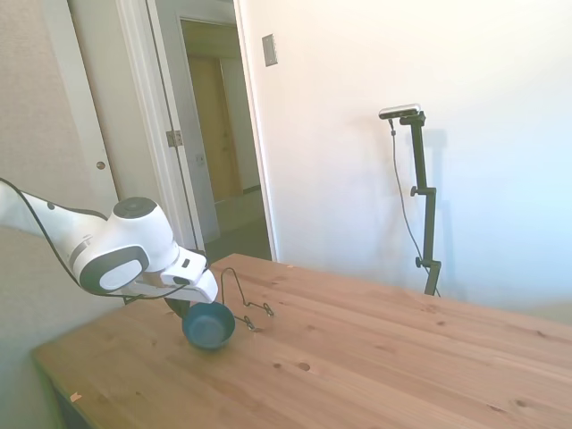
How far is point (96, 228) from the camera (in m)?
0.625
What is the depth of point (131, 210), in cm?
59.4
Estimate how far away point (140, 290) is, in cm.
76.7
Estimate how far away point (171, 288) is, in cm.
73.5
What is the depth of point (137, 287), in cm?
76.0
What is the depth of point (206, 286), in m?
0.711
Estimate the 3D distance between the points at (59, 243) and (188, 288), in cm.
24.5
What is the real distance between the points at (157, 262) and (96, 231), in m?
0.117
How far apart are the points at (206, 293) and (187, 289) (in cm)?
4.5
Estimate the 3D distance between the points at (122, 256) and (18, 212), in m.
0.165
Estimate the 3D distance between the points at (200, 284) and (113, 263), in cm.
17.8
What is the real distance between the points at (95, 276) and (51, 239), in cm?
12.8
